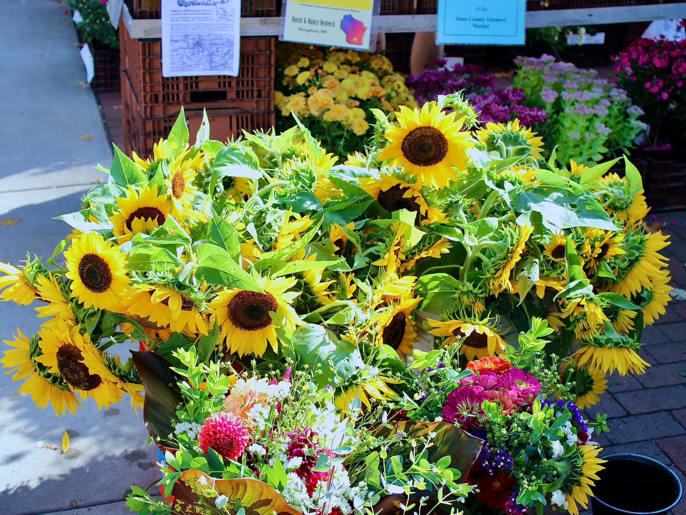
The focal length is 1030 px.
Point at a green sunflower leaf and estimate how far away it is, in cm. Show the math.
Pixel: (223, 269)
Opposite edges: (197, 254), (263, 292)
Apparent span = √((263 − 197)² + (292 − 254)²) = 76 px
Real span ≈ 11.2 cm
Distance from the camera = focal length × real span / apparent span = 1030 × 11.2 / 76 = 151.8 cm
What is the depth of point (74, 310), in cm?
175.0
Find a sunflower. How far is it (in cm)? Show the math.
Pixel: (427, 144)
Opposite edges: (390, 125), (465, 166)
Apparent span = √((465 − 390)² + (166 − 125)²) = 85 px
Real span ≈ 14.7 cm
Distance from the camera = focal length × real span / apparent span = 1030 × 14.7 / 85 = 178.1 cm
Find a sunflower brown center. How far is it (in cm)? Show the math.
Pixel: (252, 310)
Opposite edges: (228, 314), (278, 305)
Apparent span = √((278 − 228)² + (314 − 305)²) = 51 px
Real span ≈ 7.7 cm
Distance from the camera = focal length × real span / apparent span = 1030 × 7.7 / 51 = 155.5 cm
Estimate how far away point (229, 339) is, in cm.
160.8
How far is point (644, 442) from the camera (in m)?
2.610
